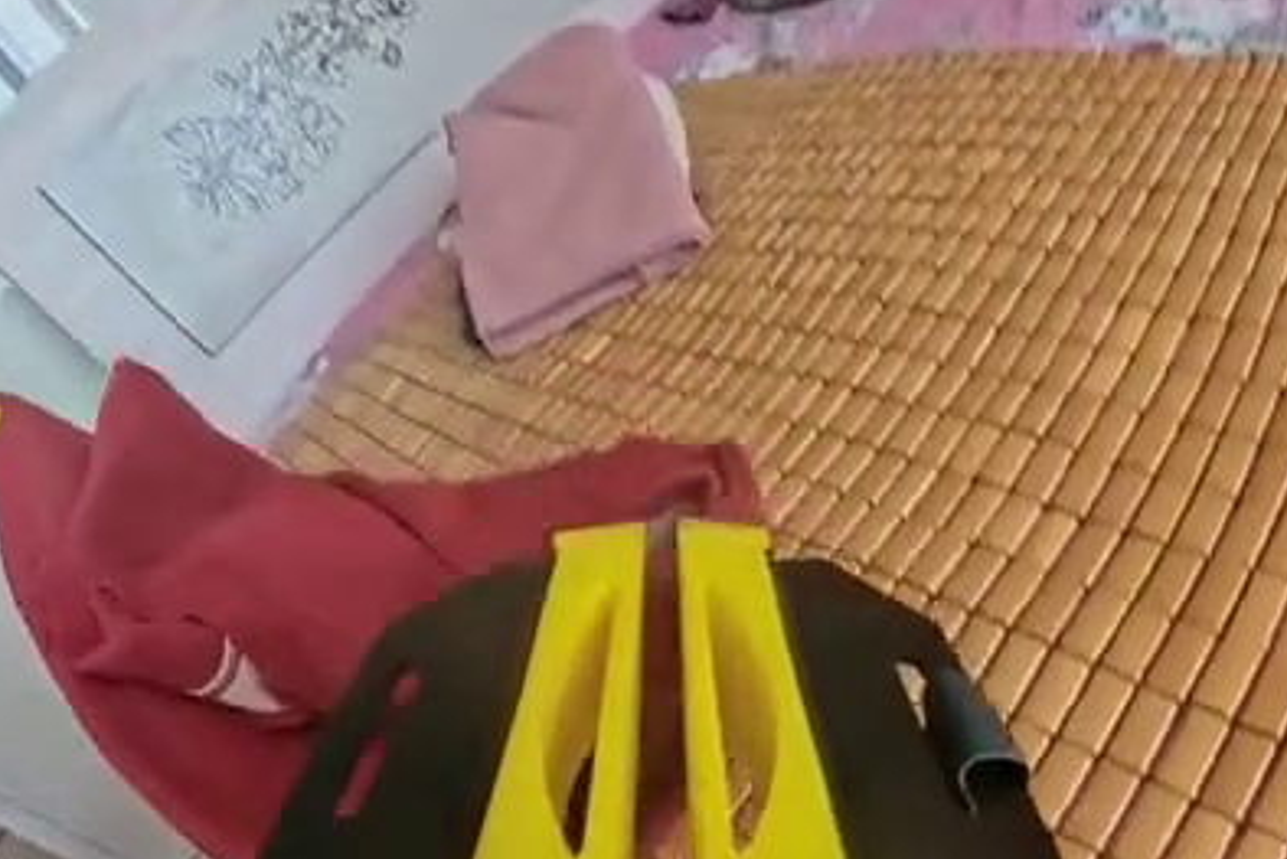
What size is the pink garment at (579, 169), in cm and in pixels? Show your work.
Physical size ~ 24.1 cm
Opposite edges: (458, 235), (674, 119)
Apparent size = sqrt((674 - 458)**2 + (235 - 119)**2) = 245 px
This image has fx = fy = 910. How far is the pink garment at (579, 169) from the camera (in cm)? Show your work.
Depth = focal length * physical size / apparent size = 910 * 24.1 / 245 = 89.5 cm
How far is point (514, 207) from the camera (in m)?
0.861
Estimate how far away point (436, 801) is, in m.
0.078
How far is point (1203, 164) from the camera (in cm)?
54.8
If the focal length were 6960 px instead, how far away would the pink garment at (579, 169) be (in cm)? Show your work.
Depth = focal length * physical size / apparent size = 6960 * 24.1 / 245 = 684.6 cm
